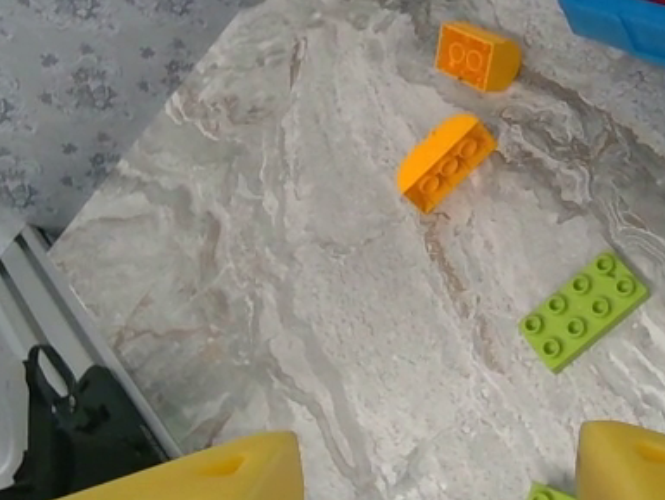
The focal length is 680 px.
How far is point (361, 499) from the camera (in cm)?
36.4
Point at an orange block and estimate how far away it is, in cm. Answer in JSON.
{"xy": [460, 141], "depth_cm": 40.1}
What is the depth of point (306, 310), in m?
0.437
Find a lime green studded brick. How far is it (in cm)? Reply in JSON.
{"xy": [607, 291], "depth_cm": 34.2}
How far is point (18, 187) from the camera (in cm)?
61.4
